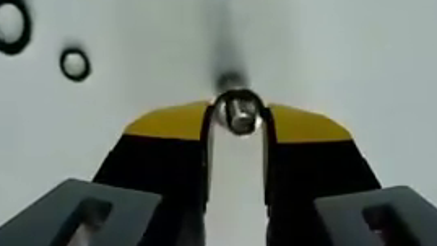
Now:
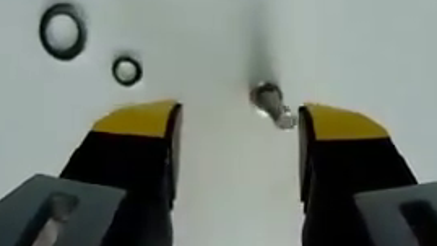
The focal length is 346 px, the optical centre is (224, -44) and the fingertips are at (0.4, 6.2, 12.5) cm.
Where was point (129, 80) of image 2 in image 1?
[78, 74]
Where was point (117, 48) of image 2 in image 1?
[65, 38]
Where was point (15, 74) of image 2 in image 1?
out of view
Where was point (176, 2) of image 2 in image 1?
out of view
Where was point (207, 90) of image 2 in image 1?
[165, 83]
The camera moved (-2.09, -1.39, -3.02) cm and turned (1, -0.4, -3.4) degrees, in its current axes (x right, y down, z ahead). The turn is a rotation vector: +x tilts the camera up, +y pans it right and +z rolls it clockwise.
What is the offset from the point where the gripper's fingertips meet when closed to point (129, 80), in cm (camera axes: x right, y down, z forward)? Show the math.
In image 1: (78, 74)
Lens distortion: too large to triangulate
Estimated depth: about 18.9 cm
Right of the camera: about -5.6 cm
Down from the camera: about 7.3 cm
Offset = (right, down, depth) - fingertips = (-5.6, 7.3, 18.9) - (0.4, 6.2, 12.5) = (-6.0, 1.1, 6.4) cm
Between the fingers? no
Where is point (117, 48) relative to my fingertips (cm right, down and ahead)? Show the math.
In image 1: (65, 38)
Lens distortion: too large to triangulate
Estimated depth: about 19.3 cm
Right of the camera: about -6.3 cm
Down from the camera: about 5.4 cm
Offset = (right, down, depth) - fingertips = (-6.3, 5.4, 19.3) - (0.4, 6.2, 12.5) = (-6.7, -0.8, 6.8) cm
Between the fingers? no
